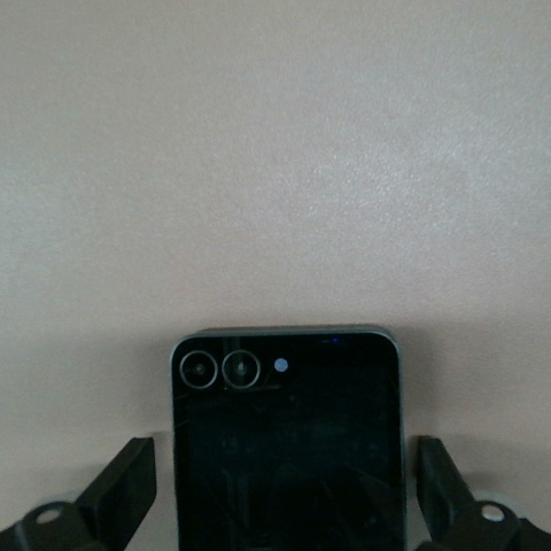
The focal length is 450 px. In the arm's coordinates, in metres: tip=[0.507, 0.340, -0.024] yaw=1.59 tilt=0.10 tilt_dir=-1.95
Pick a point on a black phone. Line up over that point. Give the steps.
Black phone: pixel (289, 433)
Going straight down, the gripper lands at: (286, 448)
Offset right in the image ≈ 0.006 m
Offset up in the image ≈ 0.018 m
Image right, in the arm's axes = (cos(yaw), sin(yaw)) = (cos(1.59), sin(1.59)) = (-0.019, 1.000)
Image up, in the arm's axes = (-sin(yaw), cos(yaw)) = (-1.000, -0.019)
Move = offset right · image right + offset up · image up = 0.006 · (-0.019, 1.000) + 0.018 · (-1.000, -0.019) = (-0.018, 0.006) m
Target = tip + move = (0.507, 0.340) + (-0.018, 0.006) = (0.489, 0.346) m
Distance to move = √((-0.018)² + 0.006²) = 0.019 m
Lined up before the move (within 0.02 m)? 0.019 < 0.02, so yes
